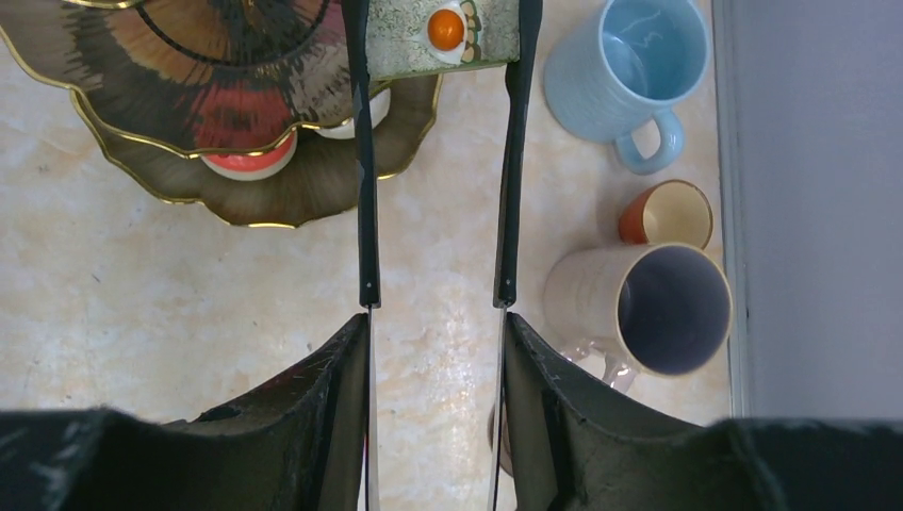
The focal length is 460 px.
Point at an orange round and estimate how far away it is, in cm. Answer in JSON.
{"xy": [446, 26], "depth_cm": 15.4}
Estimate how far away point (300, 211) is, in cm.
32.1
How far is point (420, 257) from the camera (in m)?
0.373
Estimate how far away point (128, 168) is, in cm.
29.7
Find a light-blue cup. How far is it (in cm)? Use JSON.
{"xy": [635, 45], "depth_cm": 36.8}
